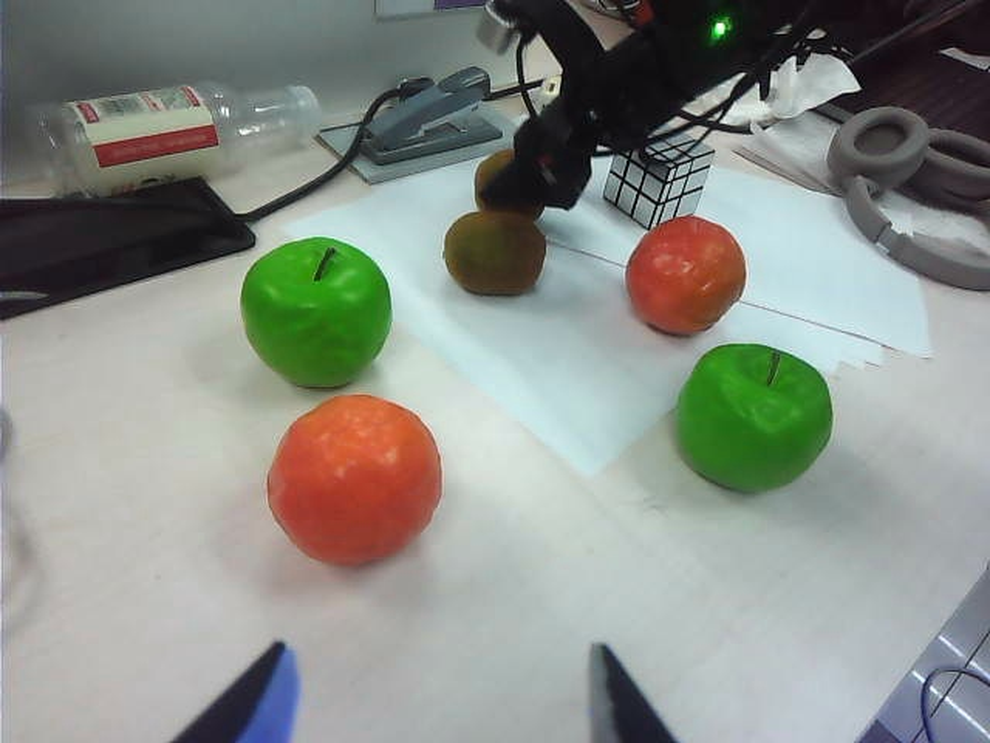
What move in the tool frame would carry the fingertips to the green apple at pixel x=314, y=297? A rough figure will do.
The gripper should go 94 millimetres left, 63 millimetres down and 272 millimetres forward.

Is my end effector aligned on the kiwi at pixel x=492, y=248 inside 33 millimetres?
no

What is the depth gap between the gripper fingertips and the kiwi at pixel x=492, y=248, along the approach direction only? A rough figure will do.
381 millimetres in the pointing direction.

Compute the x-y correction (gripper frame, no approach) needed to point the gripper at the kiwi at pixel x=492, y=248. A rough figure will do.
In the gripper's own frame, pointing the fingers straight at the kiwi at pixel x=492, y=248 calls for a shift of 5 millimetres left and 73 millimetres down.

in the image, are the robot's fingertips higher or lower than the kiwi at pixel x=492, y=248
The robot's fingertips are lower in the image.

